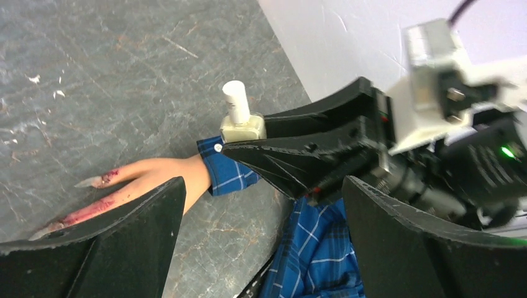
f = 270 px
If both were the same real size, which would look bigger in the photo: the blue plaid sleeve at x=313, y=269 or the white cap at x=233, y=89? the white cap
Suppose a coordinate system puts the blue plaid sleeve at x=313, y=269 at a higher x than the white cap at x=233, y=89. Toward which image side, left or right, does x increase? right
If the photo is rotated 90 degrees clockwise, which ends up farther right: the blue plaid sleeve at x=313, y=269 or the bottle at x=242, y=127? the bottle
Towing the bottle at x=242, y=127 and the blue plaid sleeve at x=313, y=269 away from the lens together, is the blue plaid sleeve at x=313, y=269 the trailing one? no
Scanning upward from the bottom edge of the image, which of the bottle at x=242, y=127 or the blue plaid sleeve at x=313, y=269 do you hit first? the blue plaid sleeve
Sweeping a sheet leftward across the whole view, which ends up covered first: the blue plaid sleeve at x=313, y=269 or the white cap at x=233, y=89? the blue plaid sleeve
